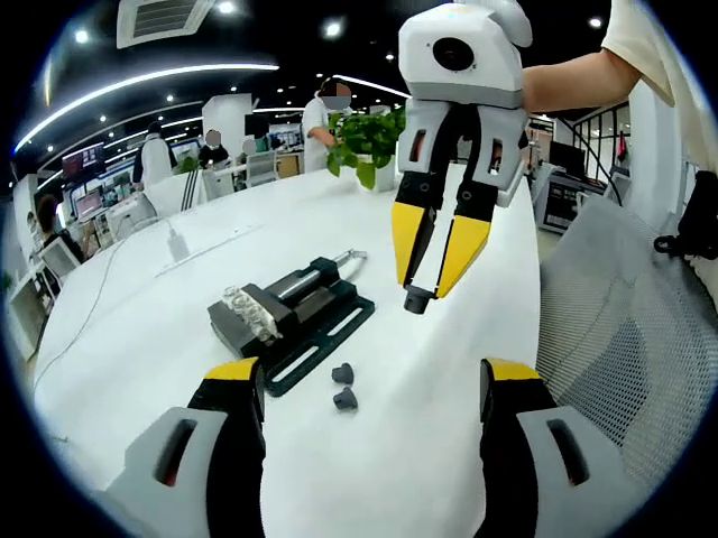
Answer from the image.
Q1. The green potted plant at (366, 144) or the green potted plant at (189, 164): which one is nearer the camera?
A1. The green potted plant at (366, 144)

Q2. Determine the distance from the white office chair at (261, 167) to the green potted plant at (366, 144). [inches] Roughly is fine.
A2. 107 in

